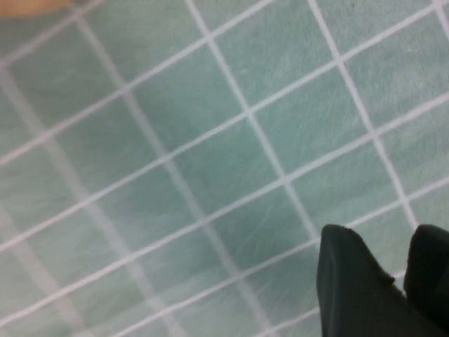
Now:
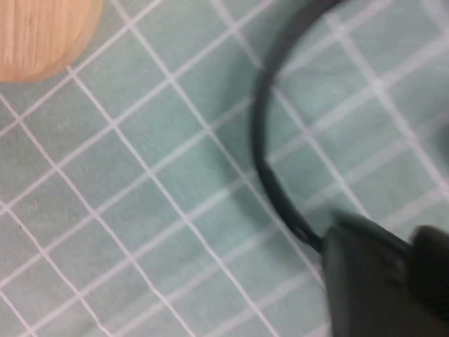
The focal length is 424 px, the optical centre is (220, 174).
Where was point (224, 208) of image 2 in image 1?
[254, 215]
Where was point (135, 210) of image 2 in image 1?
[137, 204]
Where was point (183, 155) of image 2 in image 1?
[210, 143]
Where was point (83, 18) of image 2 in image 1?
out of view
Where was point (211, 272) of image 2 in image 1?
[225, 288]
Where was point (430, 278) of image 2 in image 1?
on the gripper
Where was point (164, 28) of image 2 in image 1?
out of view
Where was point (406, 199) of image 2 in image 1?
out of view
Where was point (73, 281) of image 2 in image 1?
[49, 278]
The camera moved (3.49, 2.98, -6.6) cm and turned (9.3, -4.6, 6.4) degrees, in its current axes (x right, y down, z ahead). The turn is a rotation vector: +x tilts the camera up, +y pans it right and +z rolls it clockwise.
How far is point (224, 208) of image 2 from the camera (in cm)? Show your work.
Same point in image 1: (254, 215)
Lens distortion: small
With the camera's turn undone = (254, 215) rotated by (-9.3, 4.6, -6.4) degrees = (299, 281)
Disparity in x = 299 - 224 = 75 px
Pixels from centre = 299 - 220 = 79 px
Depth = (focal length × move right - pixels from centre × move ahead) / disparity = (424 × 3.49 - 79 × (-6.6)) / 75 = (1479.76 - (-521.4)) / 75 = 2001.16 / 75 = 26.7 cm
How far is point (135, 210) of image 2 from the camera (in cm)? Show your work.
Same point in image 1: (137, 204)
Lens distortion: small
With the camera's turn undone = (137, 204) rotated by (-9.3, 4.6, -6.4) degrees = (178, 281)
Disparity in y = 281 - 210 = 71 px
Pixels from centre = 281 - 174 = 107 px
Depth = (focal length × move down - pixels from centre × move ahead) / disparity = (424 × 2.98 - 107 × (-6.6)) / 71 = (1263.52 - (-706.2)) / 71 = 1969.72 / 71 = 27.7 cm
